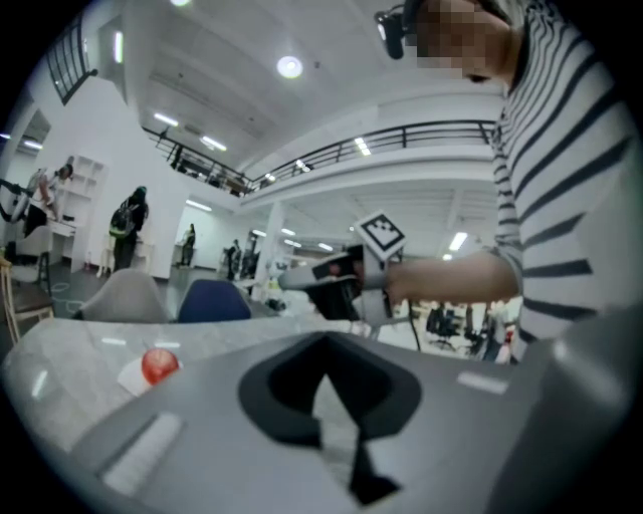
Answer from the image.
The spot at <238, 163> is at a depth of 5.962 meters.
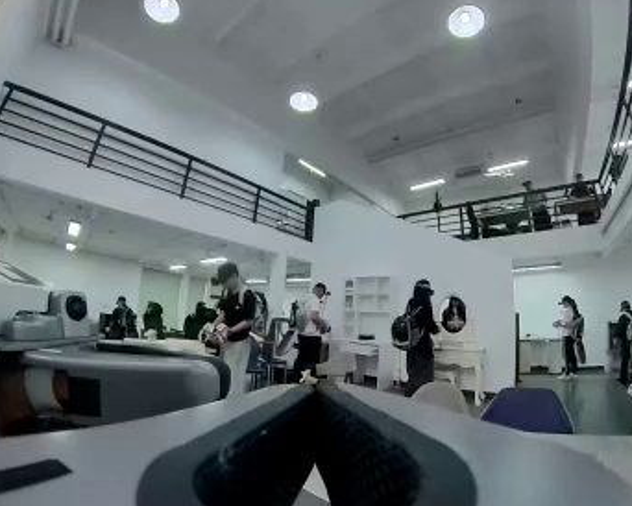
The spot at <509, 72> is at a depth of 4.354 meters.
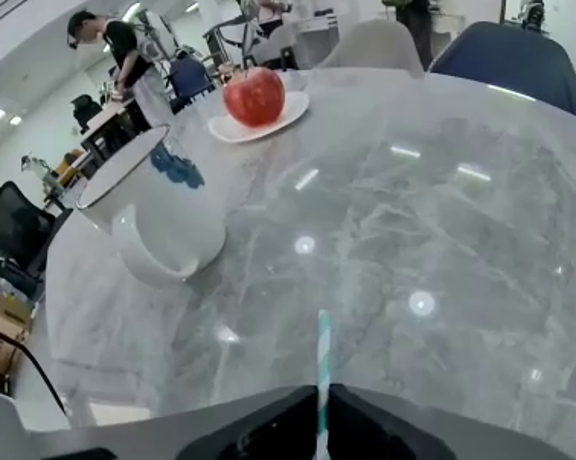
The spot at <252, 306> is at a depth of 0.146 meters.
